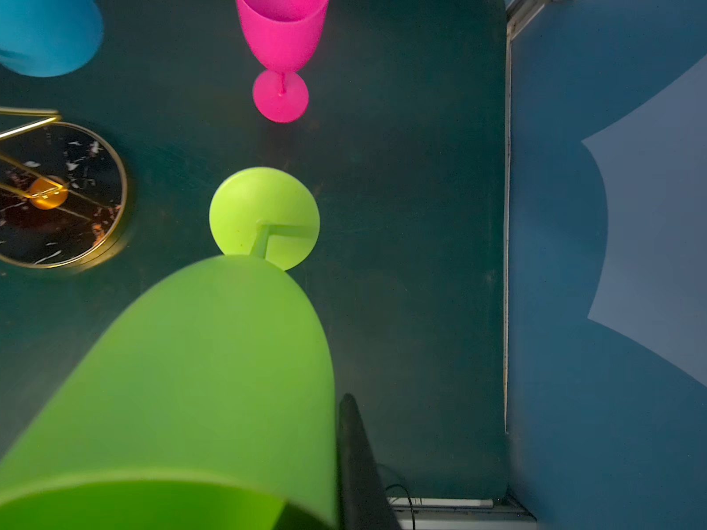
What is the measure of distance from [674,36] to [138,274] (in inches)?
24.84

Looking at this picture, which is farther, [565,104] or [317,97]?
[565,104]

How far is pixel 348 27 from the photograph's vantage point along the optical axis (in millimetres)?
422

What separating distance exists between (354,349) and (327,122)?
289 millimetres

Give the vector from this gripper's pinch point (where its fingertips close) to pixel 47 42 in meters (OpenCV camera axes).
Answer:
(-0.205, -0.188, 0.084)

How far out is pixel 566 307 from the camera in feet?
1.391

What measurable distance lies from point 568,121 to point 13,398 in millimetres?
747

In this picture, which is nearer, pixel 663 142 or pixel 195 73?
pixel 663 142

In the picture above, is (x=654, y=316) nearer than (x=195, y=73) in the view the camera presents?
Yes

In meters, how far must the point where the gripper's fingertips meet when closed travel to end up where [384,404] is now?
0.325

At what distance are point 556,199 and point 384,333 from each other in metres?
0.304

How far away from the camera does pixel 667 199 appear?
32.5cm

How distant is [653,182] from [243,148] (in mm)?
465

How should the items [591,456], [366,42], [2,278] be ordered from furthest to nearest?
1. [366,42]
2. [591,456]
3. [2,278]

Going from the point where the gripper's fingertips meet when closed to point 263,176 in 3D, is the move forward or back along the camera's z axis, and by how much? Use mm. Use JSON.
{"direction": "forward", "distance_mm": 52}

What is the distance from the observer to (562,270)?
434mm

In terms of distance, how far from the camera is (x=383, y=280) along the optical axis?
16.01 inches

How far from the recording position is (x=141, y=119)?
0.344 meters

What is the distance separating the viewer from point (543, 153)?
47.4cm

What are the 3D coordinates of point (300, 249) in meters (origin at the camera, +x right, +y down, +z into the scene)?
(-0.031, -0.009, 0.169)

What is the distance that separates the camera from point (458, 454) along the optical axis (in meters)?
0.416

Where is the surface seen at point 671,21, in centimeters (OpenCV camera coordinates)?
(33.2, -23.9, 32.5)

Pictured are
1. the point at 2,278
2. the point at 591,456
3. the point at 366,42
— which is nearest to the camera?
the point at 2,278

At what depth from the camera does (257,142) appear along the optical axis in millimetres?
378

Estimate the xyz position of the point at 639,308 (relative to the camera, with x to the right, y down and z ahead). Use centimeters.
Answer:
(29.9, 4.2, 34.6)

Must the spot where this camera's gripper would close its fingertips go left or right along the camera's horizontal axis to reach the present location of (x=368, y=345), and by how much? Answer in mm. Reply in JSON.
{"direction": "right", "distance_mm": 26}

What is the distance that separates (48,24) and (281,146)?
9.34 inches
